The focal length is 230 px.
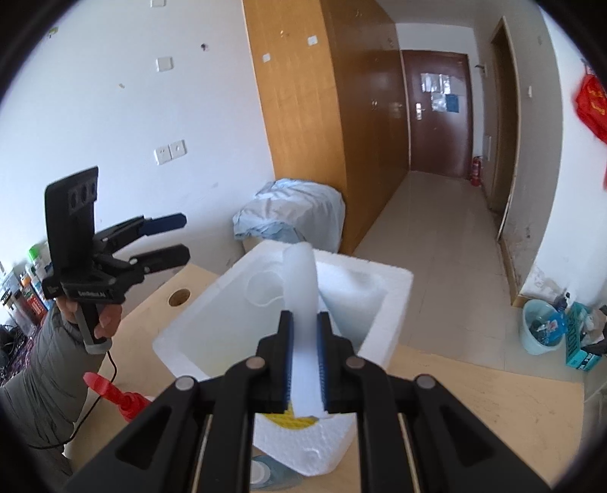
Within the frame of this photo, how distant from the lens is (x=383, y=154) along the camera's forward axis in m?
1.981

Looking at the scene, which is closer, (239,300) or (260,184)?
(239,300)

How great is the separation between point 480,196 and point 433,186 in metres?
0.697

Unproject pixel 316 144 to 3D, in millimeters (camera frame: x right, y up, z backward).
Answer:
(75, 726, -1361)

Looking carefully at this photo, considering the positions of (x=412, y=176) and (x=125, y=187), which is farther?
(x=412, y=176)

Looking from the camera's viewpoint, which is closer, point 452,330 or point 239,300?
point 239,300

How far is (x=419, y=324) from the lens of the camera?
3.782ft

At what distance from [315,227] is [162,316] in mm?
1020

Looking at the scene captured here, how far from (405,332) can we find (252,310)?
112.8 centimetres

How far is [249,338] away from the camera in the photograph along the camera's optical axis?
25.7 centimetres

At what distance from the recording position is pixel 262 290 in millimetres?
258

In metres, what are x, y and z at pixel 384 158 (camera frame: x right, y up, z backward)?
(0.783, 0.976, -2.035)

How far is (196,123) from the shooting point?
104.1cm

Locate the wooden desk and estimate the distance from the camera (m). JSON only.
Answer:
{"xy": [474, 394], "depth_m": 0.205}

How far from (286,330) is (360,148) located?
66.22 inches

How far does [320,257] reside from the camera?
0.761ft

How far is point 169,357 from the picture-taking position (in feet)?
0.501

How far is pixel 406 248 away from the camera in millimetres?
1725
